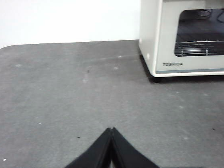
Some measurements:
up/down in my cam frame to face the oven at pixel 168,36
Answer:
up
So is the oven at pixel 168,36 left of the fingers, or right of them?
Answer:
right
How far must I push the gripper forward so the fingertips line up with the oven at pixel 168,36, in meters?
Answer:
0.265
